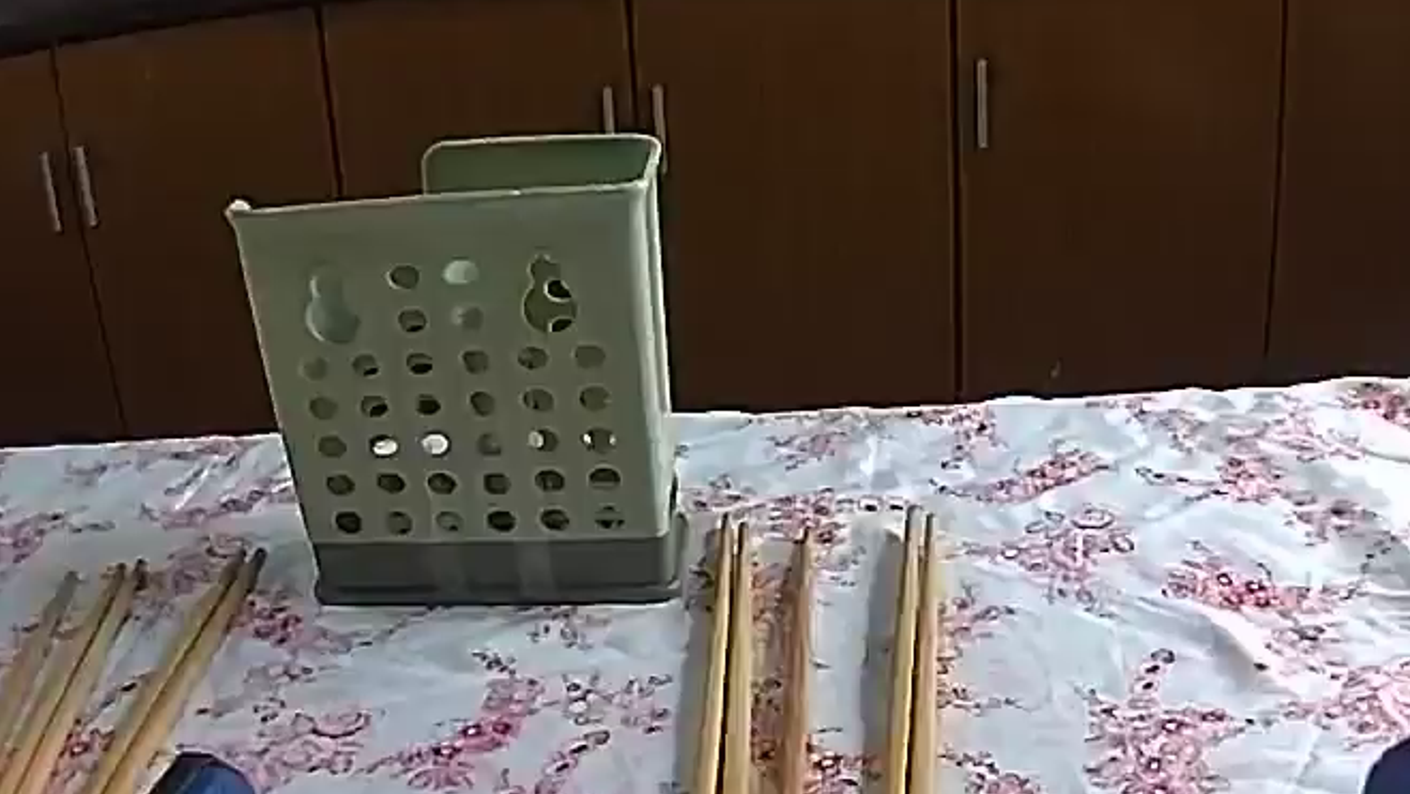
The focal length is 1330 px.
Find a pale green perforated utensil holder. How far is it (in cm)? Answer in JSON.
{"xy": [467, 364], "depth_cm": 40.5}
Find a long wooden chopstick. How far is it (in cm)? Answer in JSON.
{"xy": [918, 769], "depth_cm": 34.7}
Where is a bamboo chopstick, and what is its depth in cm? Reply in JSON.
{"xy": [39, 645], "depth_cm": 40.9}
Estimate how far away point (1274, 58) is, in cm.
154.4
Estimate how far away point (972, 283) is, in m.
1.647
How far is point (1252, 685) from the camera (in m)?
0.378
